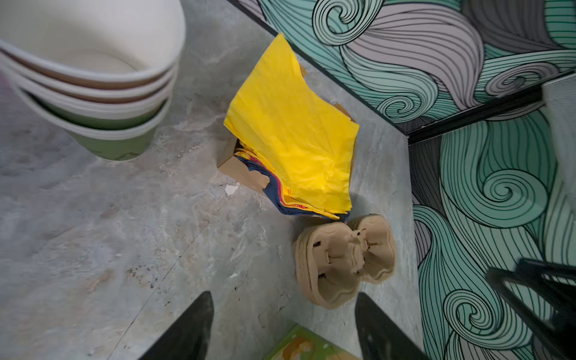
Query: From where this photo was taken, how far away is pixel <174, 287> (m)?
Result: 0.238
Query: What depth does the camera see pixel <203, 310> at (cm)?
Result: 8.1
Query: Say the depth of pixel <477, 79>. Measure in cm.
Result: 50.5
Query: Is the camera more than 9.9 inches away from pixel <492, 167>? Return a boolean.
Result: True
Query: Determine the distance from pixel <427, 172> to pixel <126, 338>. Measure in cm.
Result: 81.2
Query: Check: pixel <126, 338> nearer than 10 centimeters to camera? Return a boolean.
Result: False
